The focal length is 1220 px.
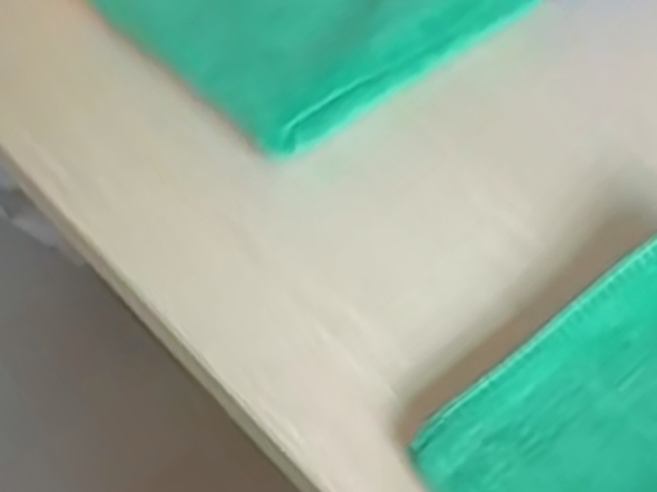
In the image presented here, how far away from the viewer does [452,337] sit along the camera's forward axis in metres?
0.473

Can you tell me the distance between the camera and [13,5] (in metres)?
0.746

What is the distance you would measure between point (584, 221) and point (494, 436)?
124 millimetres

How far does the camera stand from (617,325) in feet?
1.439

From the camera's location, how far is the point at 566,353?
0.435 m

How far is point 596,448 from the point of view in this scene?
411 millimetres

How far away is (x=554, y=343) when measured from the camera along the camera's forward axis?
1.435ft

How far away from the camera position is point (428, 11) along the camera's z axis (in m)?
0.579

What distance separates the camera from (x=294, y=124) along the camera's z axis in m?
0.543

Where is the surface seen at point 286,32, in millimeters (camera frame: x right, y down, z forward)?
(-19, -101, 583)

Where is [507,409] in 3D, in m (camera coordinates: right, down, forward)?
(0.063, 0.058, 0.422)

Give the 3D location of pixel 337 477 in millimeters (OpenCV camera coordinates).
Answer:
(4, 84, 440)

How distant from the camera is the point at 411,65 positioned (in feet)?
1.893
